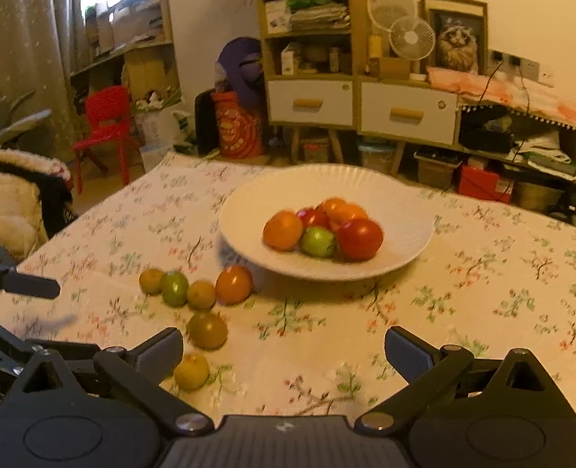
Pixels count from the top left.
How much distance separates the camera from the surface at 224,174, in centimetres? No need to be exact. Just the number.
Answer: 50
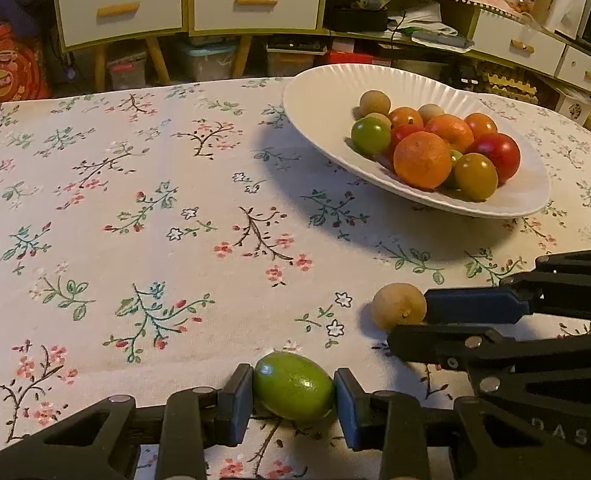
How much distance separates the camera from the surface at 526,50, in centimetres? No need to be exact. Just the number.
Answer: 112
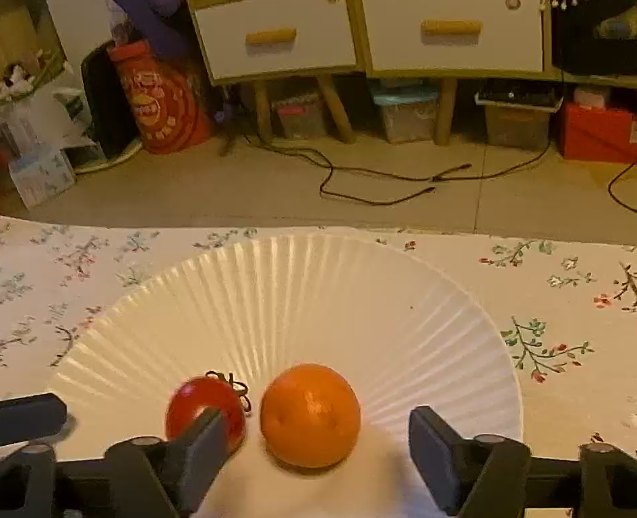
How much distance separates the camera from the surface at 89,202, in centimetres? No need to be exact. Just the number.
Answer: 124
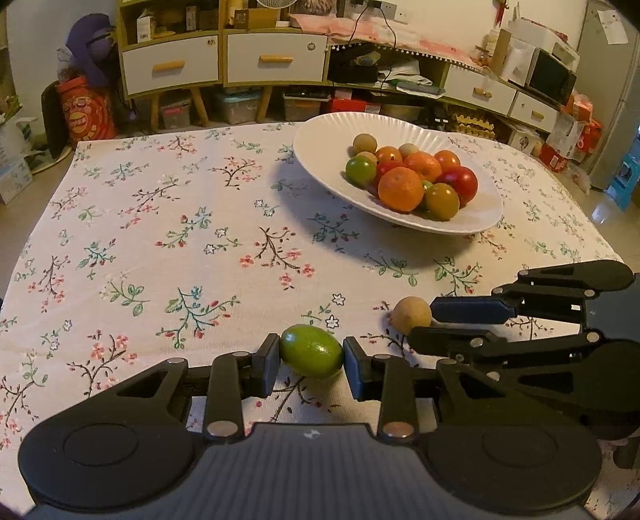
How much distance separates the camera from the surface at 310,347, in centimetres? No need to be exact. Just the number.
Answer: 14
